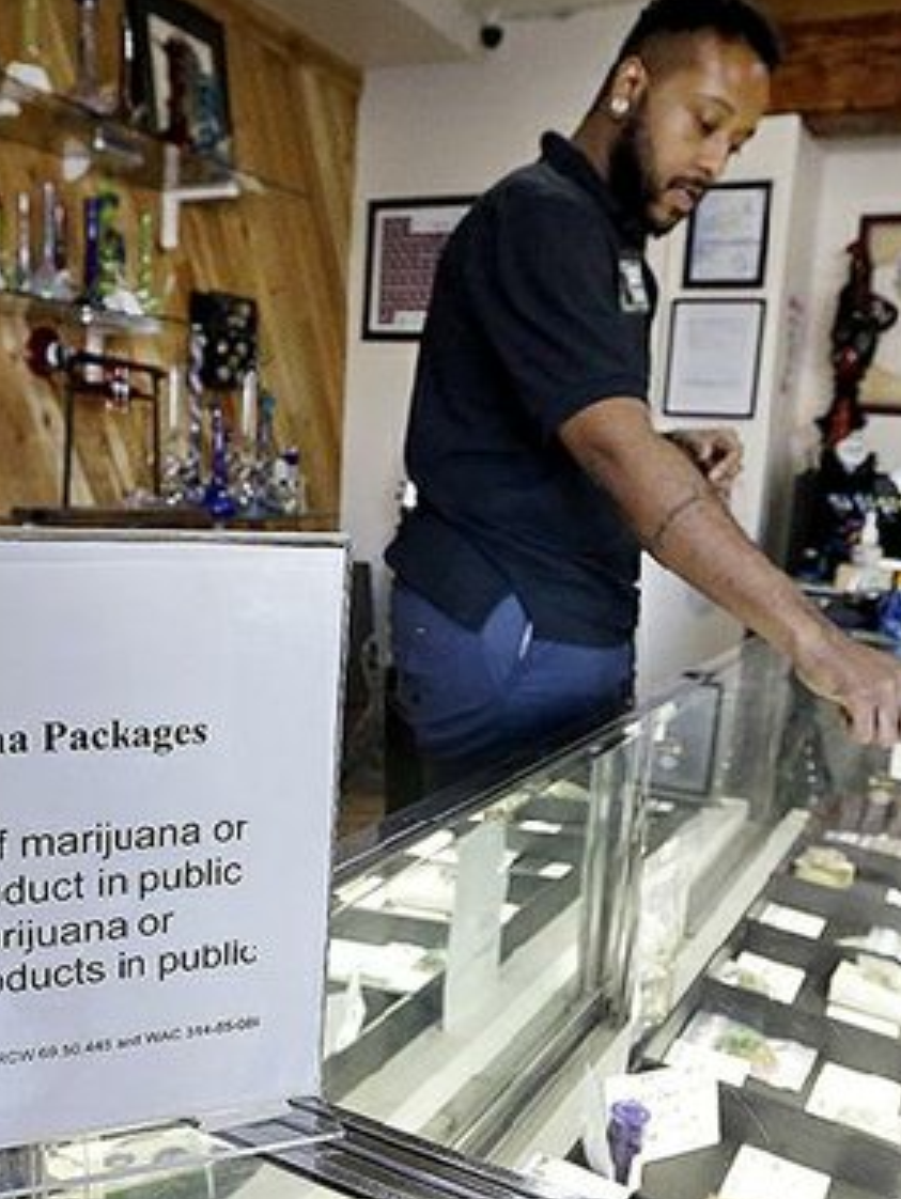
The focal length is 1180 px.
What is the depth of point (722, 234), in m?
3.732
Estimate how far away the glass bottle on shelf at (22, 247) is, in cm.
292.9
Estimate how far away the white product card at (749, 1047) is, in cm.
116.0
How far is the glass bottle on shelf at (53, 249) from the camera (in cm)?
294.3
